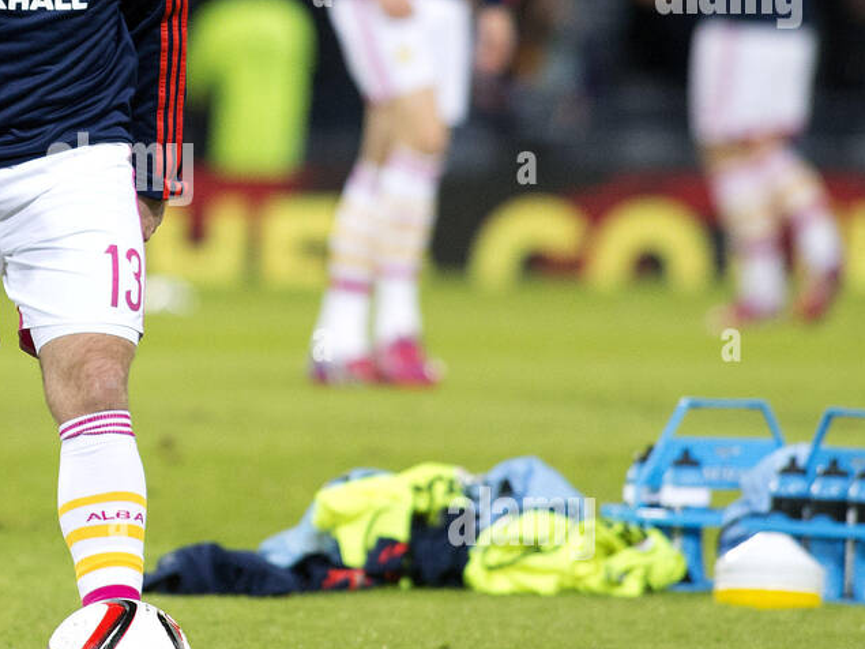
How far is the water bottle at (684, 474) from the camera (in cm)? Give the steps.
Opposite edges: (683, 446), (683, 510)
Physical size ≈ 16.4 cm
Apparent size = 510 − 446 = 64 px
Focal length ≈ 4920 px
Depth = focal length × physical size ÷ apparent size = 4920 × 16.4 ÷ 64 = 1260.8 cm
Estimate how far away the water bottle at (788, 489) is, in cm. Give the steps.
Opposite edges: (791, 450), (792, 519)
Physical size ≈ 16.8 cm
Apparent size = √((792 − 791)² + (519 − 450)²) = 69 px
Depth = focal length × physical size ÷ apparent size = 4920 × 16.8 ÷ 69 = 1197.9 cm
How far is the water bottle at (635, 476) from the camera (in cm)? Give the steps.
Opposite edges: (641, 450), (636, 507)
Physical size ≈ 14.5 cm
Apparent size = √((641 − 636)² + (507 − 450)²) = 57 px
Depth = focal length × physical size ÷ apparent size = 4920 × 14.5 ÷ 57 = 1251.6 cm
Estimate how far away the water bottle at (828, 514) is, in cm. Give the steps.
Opposite edges: (828, 457), (835, 602)
Physical size ≈ 35.6 cm
Apparent size = √((835 − 828)² + (602 − 457)²) = 145 px
Depth = focal length × physical size ÷ apparent size = 4920 × 35.6 ÷ 145 = 1207.9 cm
